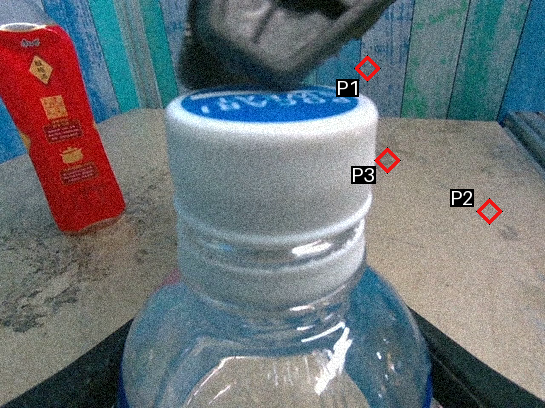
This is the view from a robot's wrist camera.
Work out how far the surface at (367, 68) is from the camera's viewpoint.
About 23.8 in.

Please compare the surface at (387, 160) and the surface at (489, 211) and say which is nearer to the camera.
The surface at (489, 211).

